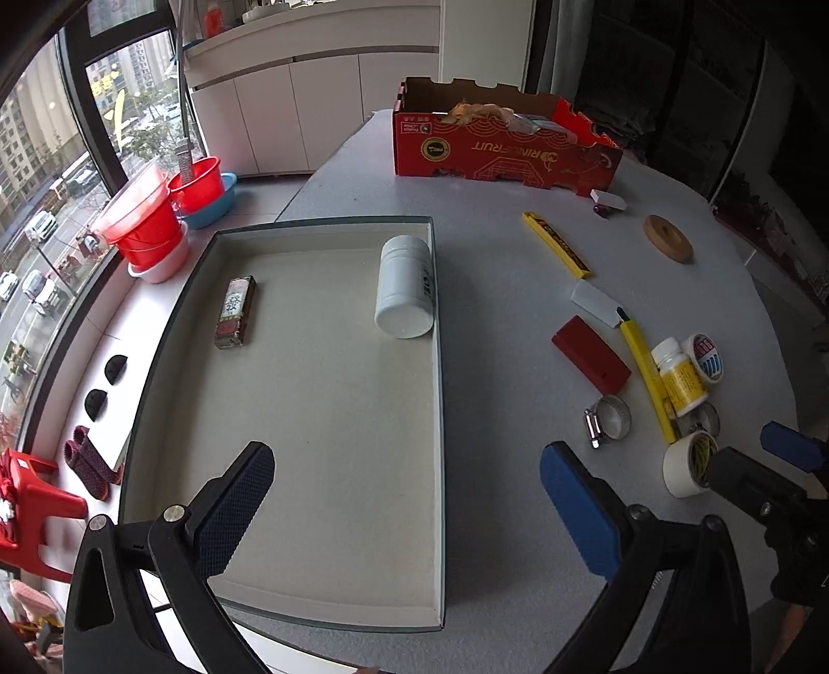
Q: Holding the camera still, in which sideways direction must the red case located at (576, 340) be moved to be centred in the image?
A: left
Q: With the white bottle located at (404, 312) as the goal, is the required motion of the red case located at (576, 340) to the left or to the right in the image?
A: left
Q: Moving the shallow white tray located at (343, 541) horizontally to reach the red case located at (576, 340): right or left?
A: right
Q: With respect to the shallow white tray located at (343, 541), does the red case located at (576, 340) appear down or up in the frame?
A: up
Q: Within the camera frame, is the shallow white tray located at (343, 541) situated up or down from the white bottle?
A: down
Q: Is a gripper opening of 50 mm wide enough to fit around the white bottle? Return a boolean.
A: true
